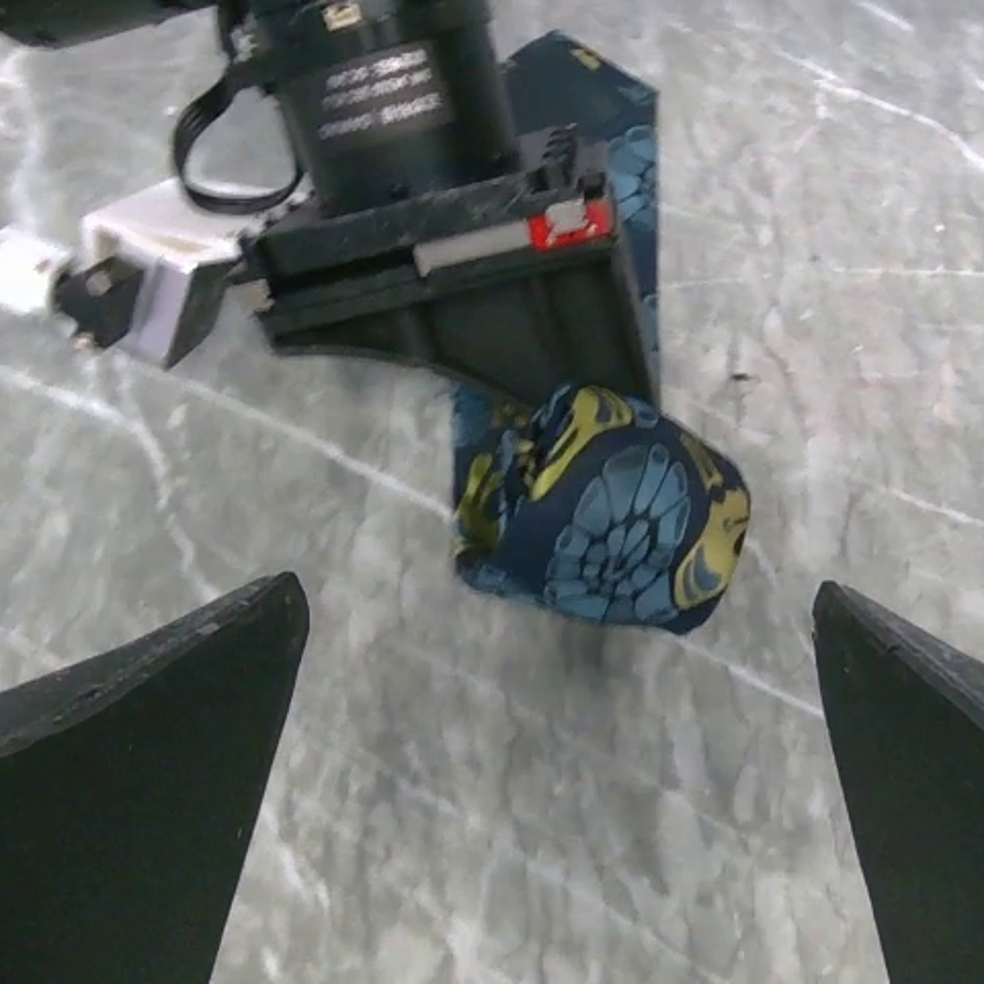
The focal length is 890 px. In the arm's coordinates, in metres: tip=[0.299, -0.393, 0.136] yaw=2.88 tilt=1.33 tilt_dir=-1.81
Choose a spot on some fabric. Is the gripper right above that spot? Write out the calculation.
Fabric: at (603, 503)
Going straight down, the gripper lands at: (592, 734)
Gap right in the picture ≈ 0.005 m
Gap up in the picture ≈ 0.046 m
Picture right, in the arm's axes = (cos(yaw), sin(yaw)) = (cos(2.88), sin(2.88)) = (-0.966, 0.259)
Picture up, in the arm's axes = (-sin(yaw), cos(yaw)) = (-0.259, -0.966)
Move = gap right × picture right + gap up × picture up = 0.005 × (-0.966, 0.259) + 0.046 × (-0.259, -0.966) = (-0.017, -0.043) m
Target = tip + move = (0.299, -0.393) + (-0.017, -0.043) = (0.282, -0.436) m
Distance to move = √((-0.017)² + (-0.043)²) = 0.046 m
Lined up (within 0.02 m)? 0.046 ≥ 0.02, so no
